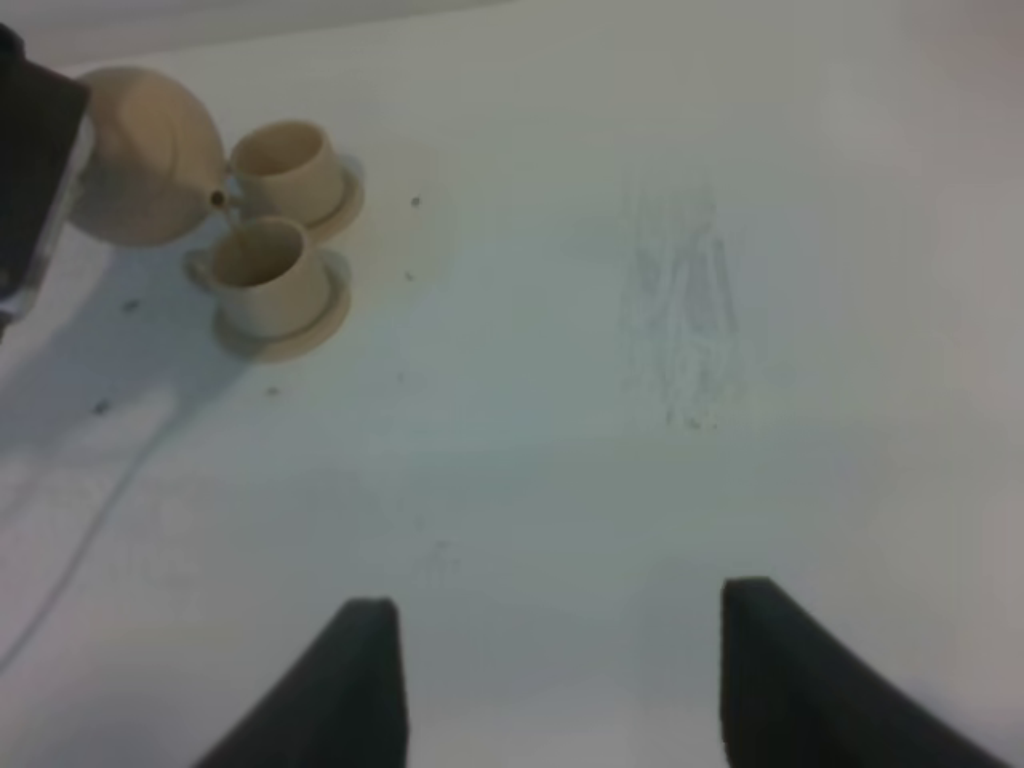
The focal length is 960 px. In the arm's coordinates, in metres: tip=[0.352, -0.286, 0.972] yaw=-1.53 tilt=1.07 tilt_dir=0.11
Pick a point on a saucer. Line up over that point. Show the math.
Saucer: pixel (293, 348)
Spot straight below the gripper: below the picture
Gap right in the picture ≈ -0.157 m
Gap up in the picture ≈ 0.294 m
Picture right, in the arm's axes = (cos(yaw), sin(yaw)) = (cos(-1.53), sin(-1.53)) = (0.041, -0.999)
Picture up, in the arm's axes = (-sin(yaw), cos(yaw)) = (0.999, 0.041)
Move = gap right × picture right + gap up × picture up = -0.157 × (0.041, -0.999) + 0.294 × (0.999, 0.041) = (0.287, 0.169) m
New position = tip + move = (0.352, -0.286) + (0.287, 0.169) = (0.639, -0.117) m
Length of the move = √(0.287² + 0.169²) = 0.333 m
Already lined up (within 0.02 m)? 0.333 ≥ 0.02, so no
